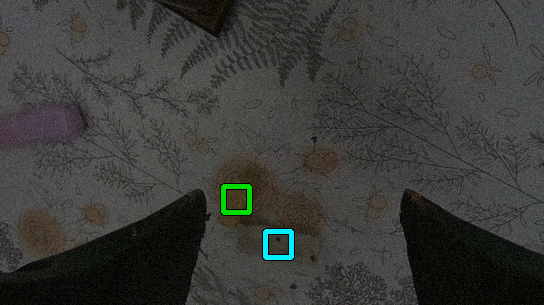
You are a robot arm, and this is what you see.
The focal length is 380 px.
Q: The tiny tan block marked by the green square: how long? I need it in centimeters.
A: 3.8
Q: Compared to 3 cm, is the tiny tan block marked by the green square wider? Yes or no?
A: no
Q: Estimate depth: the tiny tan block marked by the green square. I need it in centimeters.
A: 23.0
